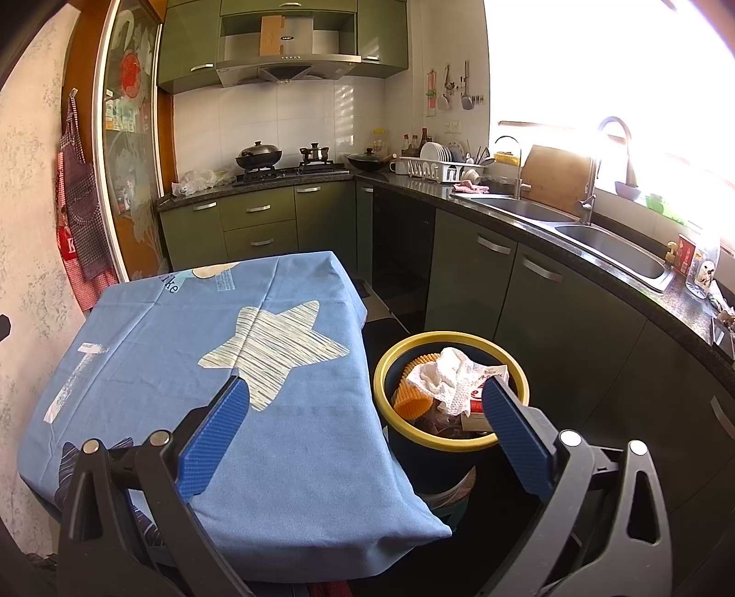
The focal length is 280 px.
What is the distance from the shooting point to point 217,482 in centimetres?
20.5

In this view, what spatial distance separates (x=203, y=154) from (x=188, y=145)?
0.15m

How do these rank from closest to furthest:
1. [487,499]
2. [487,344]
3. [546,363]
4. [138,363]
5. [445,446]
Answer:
[445,446] < [138,363] < [487,344] < [546,363] < [487,499]

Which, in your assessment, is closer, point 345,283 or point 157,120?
point 345,283

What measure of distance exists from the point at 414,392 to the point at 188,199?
5.544 feet

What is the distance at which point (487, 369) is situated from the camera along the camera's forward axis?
1.322 ft

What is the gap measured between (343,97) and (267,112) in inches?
24.53

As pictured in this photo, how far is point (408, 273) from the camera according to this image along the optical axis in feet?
4.31

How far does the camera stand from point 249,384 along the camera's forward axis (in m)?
0.32

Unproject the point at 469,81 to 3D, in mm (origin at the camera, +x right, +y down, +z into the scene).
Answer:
(619, -1294, 1194)

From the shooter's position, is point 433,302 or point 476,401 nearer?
point 476,401

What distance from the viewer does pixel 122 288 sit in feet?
1.69

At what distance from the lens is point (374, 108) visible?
6.400 feet

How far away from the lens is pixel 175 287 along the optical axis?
527 millimetres

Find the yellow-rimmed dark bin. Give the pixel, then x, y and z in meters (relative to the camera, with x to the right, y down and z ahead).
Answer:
(383, 368), at (0.029, 0.099, 0.413)

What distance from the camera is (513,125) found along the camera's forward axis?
1100 millimetres

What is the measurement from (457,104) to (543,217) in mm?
1015

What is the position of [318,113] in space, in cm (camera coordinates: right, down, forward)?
(-35.3, -147.6, 183.7)
